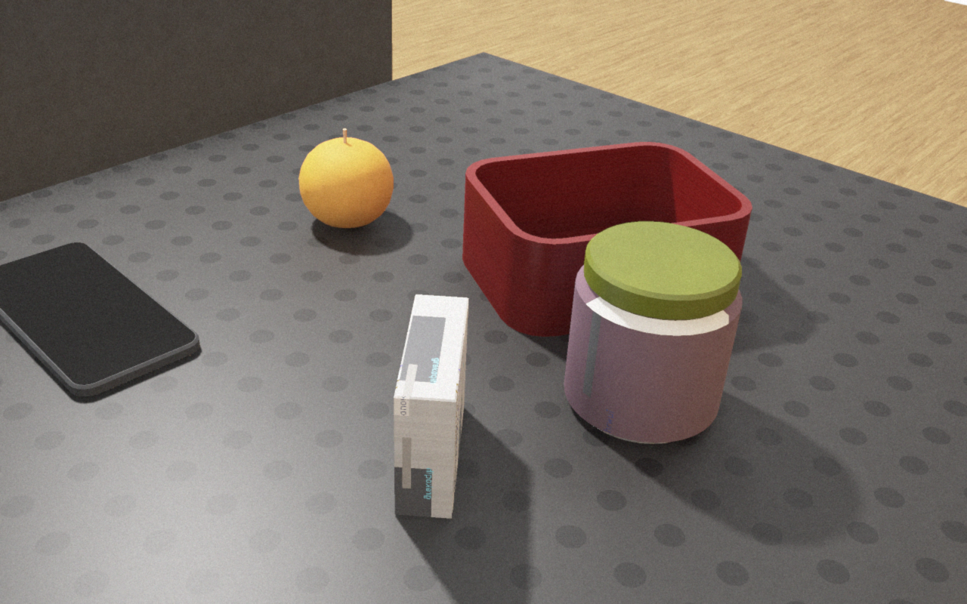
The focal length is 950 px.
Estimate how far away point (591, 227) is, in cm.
71.1
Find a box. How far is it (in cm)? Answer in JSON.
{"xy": [430, 407], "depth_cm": 42.1}
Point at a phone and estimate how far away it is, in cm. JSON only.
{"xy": [89, 319], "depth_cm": 57.1}
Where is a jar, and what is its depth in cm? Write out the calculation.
Position in the image: (652, 331)
Edge pixels: (633, 442), (670, 223)
Apparent size = sqrt((670 - 633)^2 + (442 - 223)^2) = 222 px
Actual size: about 11.9 cm
Depth = focal length * actual size / apparent size = 950 * 11.9 / 222 = 50.9 cm
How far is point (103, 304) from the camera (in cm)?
58.6
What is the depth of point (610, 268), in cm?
47.8
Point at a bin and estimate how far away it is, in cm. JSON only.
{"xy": [579, 208], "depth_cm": 69.8}
